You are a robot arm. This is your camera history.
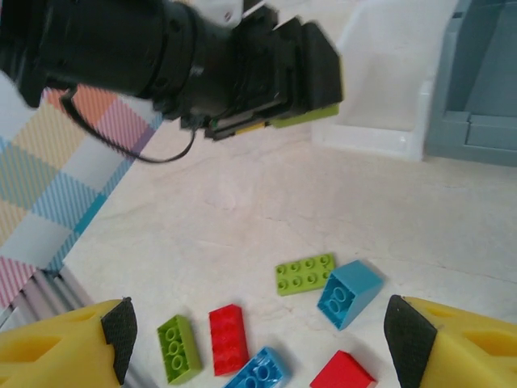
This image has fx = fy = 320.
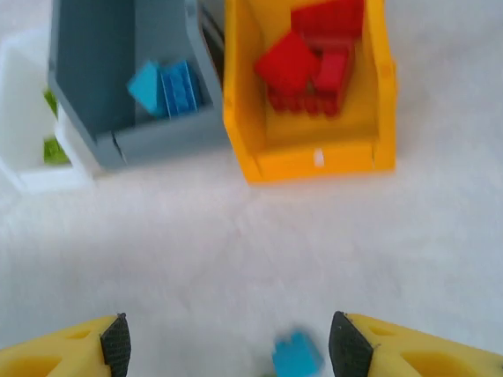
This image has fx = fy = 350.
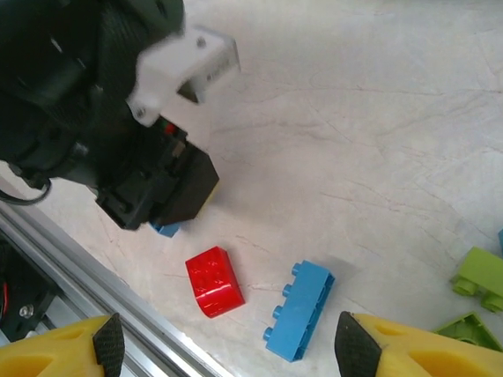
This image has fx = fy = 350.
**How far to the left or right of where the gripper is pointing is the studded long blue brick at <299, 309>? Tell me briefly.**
4.8 cm to the right, roughly.

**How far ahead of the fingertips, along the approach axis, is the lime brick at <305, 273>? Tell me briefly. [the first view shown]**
Something like 18.8 cm.

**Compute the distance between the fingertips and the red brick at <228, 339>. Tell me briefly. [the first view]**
25.6 cm away.

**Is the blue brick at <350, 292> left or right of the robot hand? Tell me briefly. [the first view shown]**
It's right for the blue brick at <350, 292>.

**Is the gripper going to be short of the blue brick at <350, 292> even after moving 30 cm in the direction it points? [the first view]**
No

